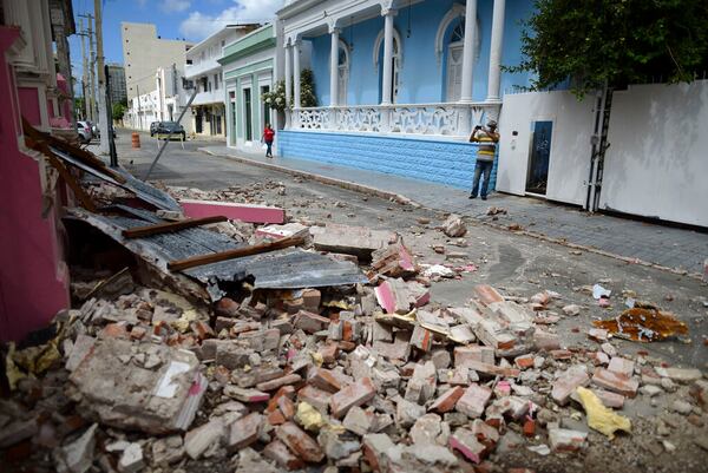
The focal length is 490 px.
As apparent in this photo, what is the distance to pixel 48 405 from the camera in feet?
8.99

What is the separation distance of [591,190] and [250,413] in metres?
7.78

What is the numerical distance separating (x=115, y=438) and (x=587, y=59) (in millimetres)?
8208

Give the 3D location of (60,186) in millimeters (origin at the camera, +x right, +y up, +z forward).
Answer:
(-3077, 520, 5129)

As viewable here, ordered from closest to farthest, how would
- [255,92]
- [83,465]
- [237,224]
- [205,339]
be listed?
[83,465] → [205,339] → [237,224] → [255,92]

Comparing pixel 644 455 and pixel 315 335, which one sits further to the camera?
pixel 315 335

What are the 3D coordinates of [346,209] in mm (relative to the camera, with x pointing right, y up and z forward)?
(-153, 540, 9734)

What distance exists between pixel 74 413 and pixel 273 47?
71.7 ft

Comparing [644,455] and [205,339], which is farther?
[205,339]

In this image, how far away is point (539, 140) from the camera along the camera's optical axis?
10008 millimetres

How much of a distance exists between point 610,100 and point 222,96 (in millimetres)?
39858

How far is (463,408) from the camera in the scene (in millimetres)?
3055

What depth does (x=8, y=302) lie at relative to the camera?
3.24 meters

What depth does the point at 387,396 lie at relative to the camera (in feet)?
10.5

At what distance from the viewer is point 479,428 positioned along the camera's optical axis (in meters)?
2.88

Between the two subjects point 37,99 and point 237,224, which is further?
point 237,224

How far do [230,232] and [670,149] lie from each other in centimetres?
673

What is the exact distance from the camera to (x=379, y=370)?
11.1 feet

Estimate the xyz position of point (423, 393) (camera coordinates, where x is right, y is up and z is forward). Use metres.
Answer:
(0.45, -1.02, 3.17)

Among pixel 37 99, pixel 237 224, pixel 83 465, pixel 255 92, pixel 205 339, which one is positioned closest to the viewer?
pixel 83 465

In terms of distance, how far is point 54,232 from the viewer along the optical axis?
11.7ft

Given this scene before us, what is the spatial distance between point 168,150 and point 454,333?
26185 mm

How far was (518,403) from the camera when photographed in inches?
121
